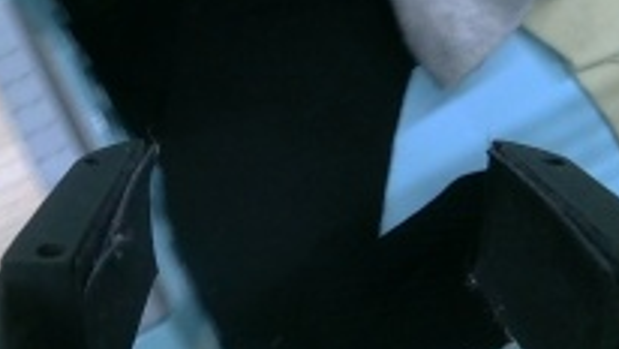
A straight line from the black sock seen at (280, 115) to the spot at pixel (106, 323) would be 0.143 meters long.
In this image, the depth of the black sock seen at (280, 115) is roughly 0.215 meters.
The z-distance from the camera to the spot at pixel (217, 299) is 0.186 meters.
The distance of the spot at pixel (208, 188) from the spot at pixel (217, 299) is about 0.036 meters.
